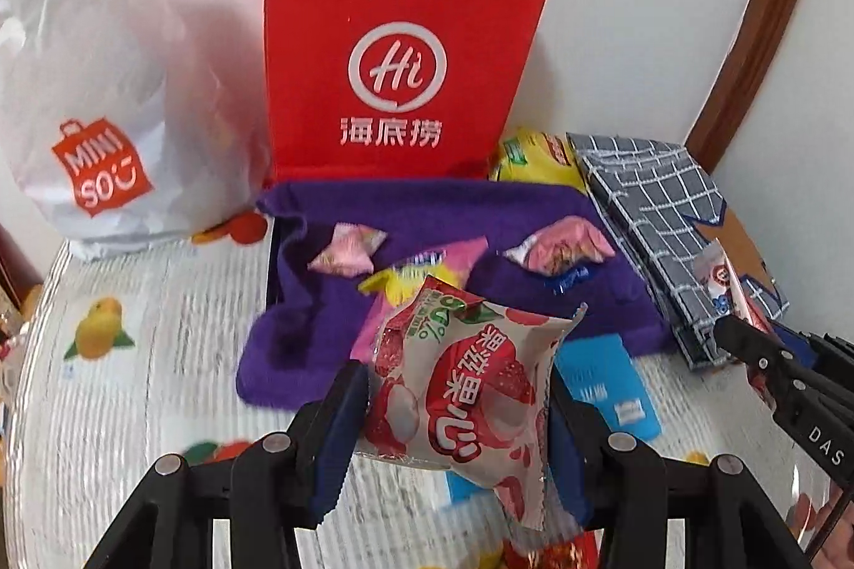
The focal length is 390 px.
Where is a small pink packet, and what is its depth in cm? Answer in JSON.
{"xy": [570, 241], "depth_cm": 30.9}
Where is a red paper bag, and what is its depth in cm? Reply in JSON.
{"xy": [397, 44], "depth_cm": 27.3}
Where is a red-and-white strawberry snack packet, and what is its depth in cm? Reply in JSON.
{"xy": [462, 368], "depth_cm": 10.3}
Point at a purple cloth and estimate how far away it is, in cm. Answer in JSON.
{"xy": [299, 343], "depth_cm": 26.8}
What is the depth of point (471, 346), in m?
0.11
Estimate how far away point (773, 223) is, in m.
0.48
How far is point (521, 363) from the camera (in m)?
0.10
